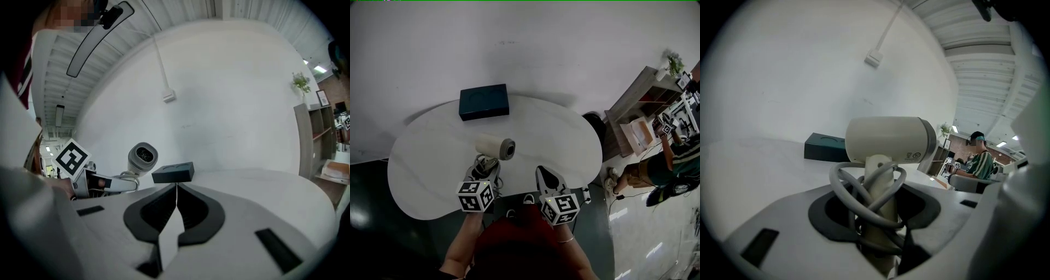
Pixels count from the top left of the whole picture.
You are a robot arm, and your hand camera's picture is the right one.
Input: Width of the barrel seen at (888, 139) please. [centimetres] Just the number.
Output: 5.6
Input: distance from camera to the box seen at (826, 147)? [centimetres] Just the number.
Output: 29.7
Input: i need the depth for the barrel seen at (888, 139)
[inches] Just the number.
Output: 4.0
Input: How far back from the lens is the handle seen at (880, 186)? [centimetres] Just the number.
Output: 8.9
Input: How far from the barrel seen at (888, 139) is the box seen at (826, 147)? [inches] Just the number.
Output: 11.2
